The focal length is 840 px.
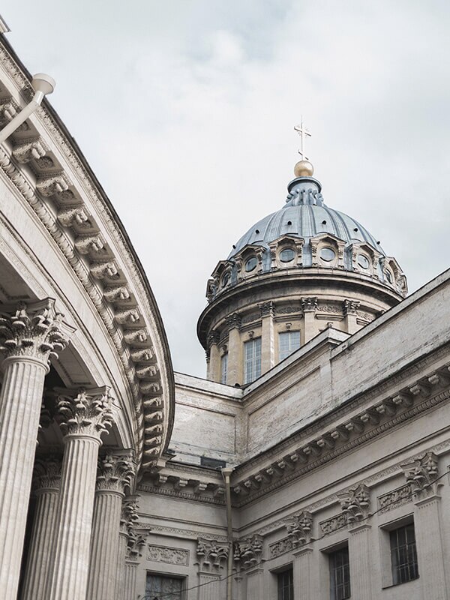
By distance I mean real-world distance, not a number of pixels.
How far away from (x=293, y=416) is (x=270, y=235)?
1781cm

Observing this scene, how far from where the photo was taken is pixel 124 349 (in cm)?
1873

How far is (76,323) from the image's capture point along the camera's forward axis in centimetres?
1616

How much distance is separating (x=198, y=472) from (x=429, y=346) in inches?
353

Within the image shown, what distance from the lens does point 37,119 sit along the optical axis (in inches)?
526

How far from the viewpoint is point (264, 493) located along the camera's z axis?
26812mm

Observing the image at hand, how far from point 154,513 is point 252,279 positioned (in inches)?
669

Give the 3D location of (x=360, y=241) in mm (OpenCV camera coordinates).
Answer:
(7062, -3071, 43750)

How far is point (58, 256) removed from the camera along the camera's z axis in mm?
15453

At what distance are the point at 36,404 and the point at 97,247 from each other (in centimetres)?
345

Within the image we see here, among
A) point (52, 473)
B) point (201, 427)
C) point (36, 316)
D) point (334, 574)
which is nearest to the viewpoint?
point (36, 316)

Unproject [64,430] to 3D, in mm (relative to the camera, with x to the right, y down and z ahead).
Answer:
(-3264, 2655, 17016)

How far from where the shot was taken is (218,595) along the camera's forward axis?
26469mm

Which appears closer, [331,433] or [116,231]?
[116,231]

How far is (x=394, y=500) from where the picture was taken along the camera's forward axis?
21.6 m

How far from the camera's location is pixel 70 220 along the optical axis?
1516cm

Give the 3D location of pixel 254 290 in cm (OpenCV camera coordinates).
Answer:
(145, -46, 4091)

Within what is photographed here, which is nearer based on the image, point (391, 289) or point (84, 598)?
point (84, 598)

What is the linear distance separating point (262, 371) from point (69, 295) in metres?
23.6

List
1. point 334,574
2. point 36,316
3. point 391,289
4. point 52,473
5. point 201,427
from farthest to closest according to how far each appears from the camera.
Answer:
point 391,289, point 201,427, point 334,574, point 52,473, point 36,316

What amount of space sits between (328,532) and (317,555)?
770 millimetres

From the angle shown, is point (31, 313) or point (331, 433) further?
point (331, 433)

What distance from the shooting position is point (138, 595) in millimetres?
25203
